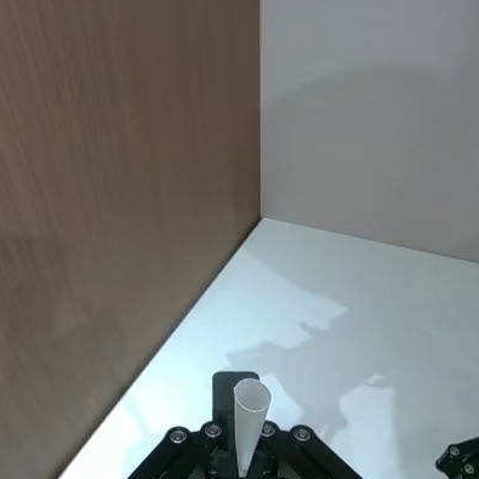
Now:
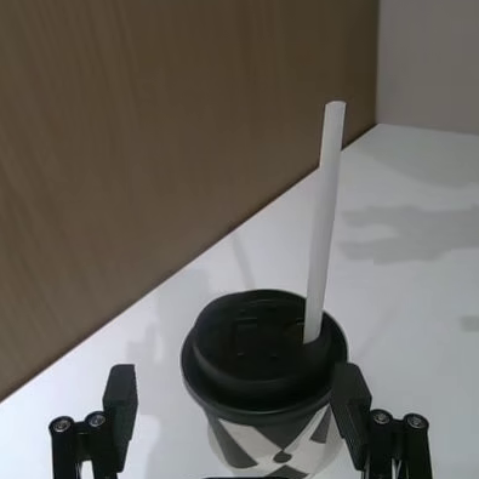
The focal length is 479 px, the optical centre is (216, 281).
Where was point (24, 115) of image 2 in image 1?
out of view
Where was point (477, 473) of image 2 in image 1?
out of view
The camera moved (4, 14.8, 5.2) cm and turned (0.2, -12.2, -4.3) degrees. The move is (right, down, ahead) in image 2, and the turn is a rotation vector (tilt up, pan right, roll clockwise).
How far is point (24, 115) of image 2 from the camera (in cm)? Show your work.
In image 1: out of view, so can't triangulate
Depth ≈ 33.1 cm
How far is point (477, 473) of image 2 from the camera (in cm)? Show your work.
In image 1: out of view, so can't triangulate
Depth ≈ 28.7 cm
